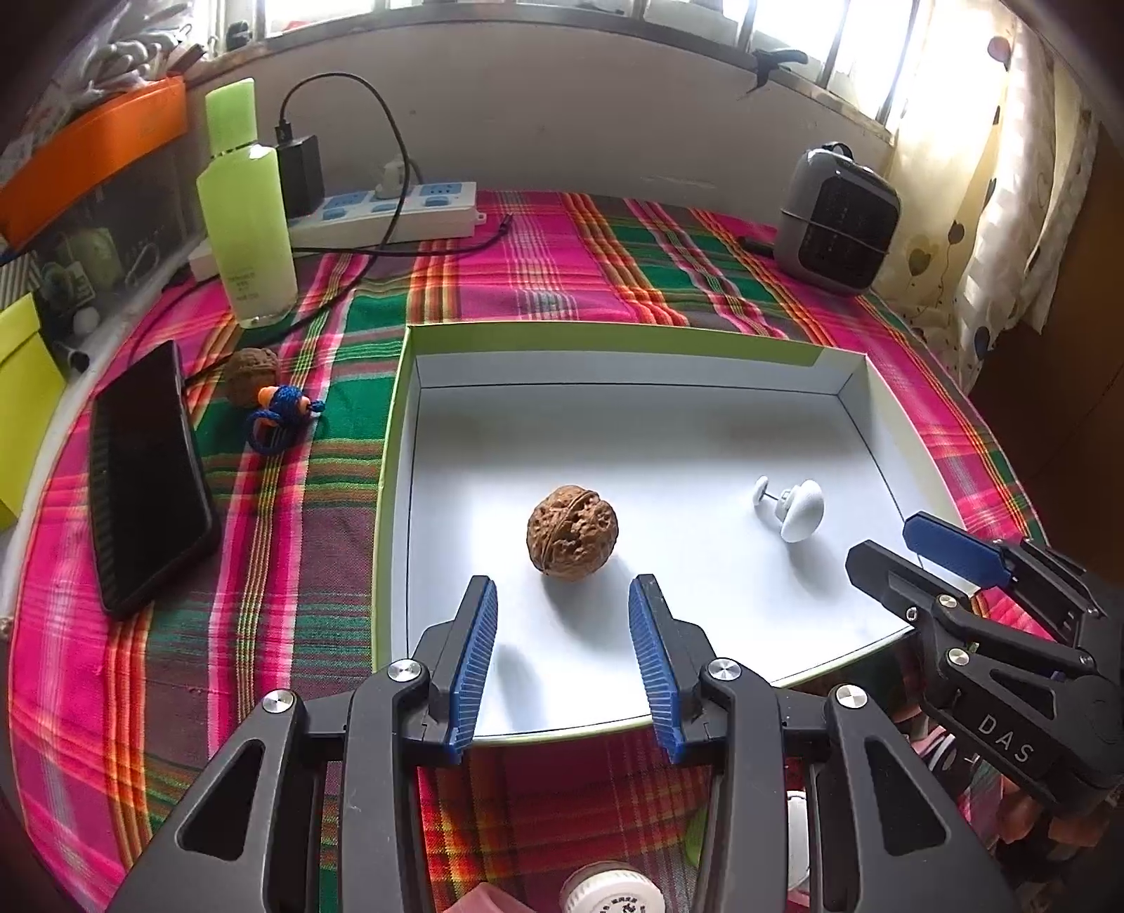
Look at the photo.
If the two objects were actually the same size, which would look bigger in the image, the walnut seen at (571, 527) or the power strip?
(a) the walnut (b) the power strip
(a) the walnut
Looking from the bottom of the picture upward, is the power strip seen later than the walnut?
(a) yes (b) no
(a) yes
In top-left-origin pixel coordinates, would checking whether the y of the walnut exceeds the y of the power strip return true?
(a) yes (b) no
(a) yes
